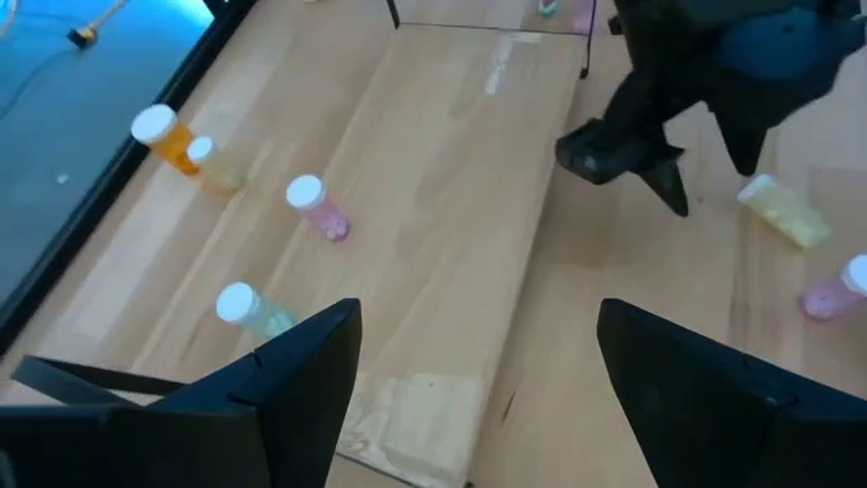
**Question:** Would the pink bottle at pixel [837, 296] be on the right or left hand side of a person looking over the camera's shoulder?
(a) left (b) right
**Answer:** (b) right

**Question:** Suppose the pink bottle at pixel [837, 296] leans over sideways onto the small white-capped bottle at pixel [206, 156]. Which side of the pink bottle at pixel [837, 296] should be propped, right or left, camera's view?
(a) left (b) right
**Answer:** (a) left

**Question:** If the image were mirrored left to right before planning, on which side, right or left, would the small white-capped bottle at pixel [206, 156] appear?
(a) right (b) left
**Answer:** (a) right

